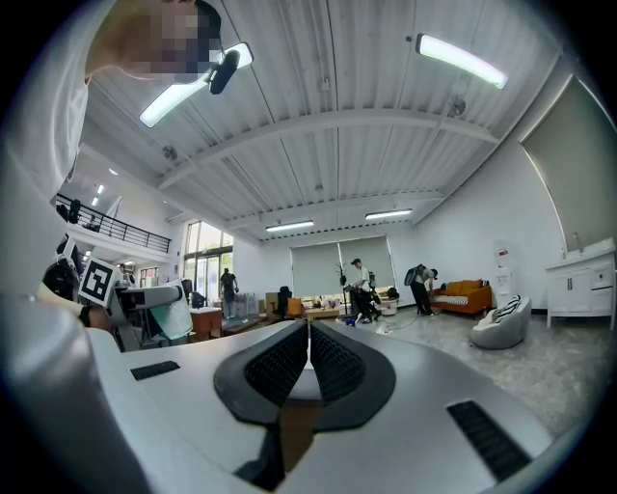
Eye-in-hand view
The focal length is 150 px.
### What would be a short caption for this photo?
Gripper's view of a busy open room

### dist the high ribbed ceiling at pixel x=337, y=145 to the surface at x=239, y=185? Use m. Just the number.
1.79

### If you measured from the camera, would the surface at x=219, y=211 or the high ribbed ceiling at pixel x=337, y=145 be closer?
high ribbed ceiling at pixel x=337, y=145

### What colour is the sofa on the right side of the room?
The sofa is orange.

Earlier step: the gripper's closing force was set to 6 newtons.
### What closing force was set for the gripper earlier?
The closing force was set to 6 newtons.

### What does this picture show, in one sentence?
A fisheye view past a gripper's dark jaws shows a large, bright room with a high ceiling, some furniture and several people.

